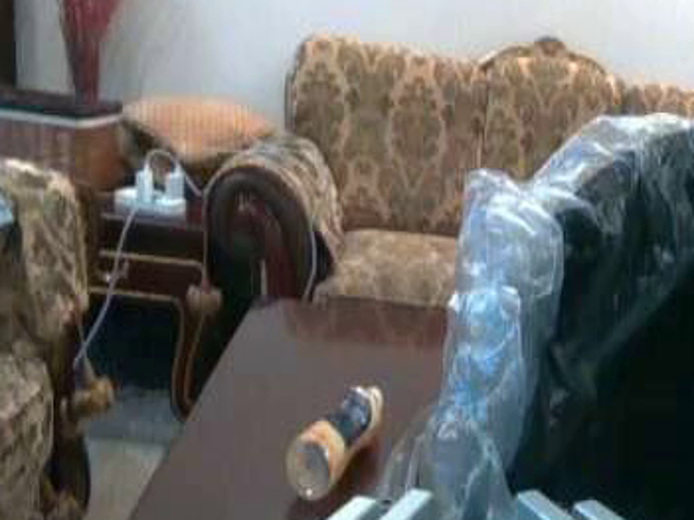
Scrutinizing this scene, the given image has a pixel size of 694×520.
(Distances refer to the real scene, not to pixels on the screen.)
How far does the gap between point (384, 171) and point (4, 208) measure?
4.453 feet

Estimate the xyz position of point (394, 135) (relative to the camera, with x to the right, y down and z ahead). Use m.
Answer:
(0.186, -0.356, 2.430)

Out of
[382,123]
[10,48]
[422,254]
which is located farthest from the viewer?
[10,48]

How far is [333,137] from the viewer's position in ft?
8.006

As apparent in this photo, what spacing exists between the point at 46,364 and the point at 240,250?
0.680m

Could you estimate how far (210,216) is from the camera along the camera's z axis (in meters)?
1.938

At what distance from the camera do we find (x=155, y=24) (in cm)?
275.3

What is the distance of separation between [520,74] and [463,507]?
2.450 meters

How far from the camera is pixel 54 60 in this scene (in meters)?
2.810

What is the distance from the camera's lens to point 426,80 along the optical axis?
243.3 cm

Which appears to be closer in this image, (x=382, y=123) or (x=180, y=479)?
(x=180, y=479)

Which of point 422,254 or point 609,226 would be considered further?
point 422,254

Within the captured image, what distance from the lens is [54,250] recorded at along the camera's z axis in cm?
141.6

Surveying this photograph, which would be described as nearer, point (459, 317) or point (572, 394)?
point (459, 317)

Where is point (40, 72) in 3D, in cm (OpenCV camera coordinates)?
(-124.6, -58.1, 282.3)

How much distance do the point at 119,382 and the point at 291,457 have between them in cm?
148.6

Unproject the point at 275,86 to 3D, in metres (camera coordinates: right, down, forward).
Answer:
(-0.288, -0.550, 2.757)

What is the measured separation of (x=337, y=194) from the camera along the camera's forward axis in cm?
242.7

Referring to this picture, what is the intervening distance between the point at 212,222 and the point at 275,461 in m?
1.095

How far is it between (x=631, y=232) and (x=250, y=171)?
175.6cm

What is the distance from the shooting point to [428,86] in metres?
2.431

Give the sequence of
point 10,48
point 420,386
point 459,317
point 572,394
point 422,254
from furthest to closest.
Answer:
point 10,48
point 422,254
point 420,386
point 572,394
point 459,317

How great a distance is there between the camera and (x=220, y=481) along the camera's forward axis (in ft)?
2.887
